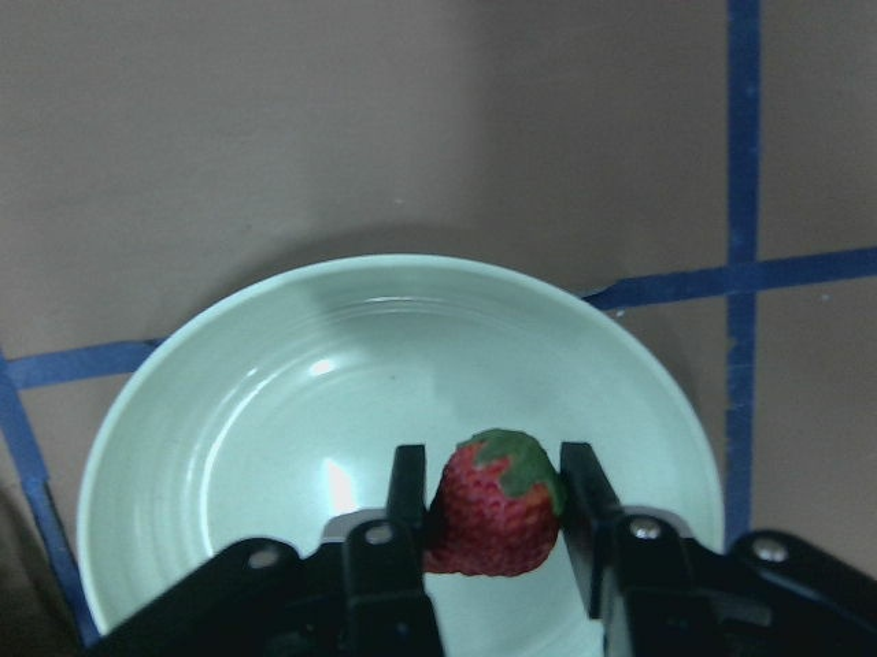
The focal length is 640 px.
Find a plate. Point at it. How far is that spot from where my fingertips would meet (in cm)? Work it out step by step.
Where the fingertips would meet: pixel (495, 481), depth ≈ 15.9 cm
Plate: pixel (261, 424), depth ≈ 20.1 cm
Forward = object depth - fingertip depth = 20.1 - 15.9 = 4.2 cm
Right of the fingertips ≈ -7.1 cm
Down from the fingertips ≈ -0.8 cm
Total distance = √(forward² + right² + down²) = √(4.2² + (-7.1)² + (-0.8)²) = 8.3 cm
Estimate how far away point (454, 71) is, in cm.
18.0
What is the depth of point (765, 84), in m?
0.19
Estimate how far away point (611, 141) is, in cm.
18.9
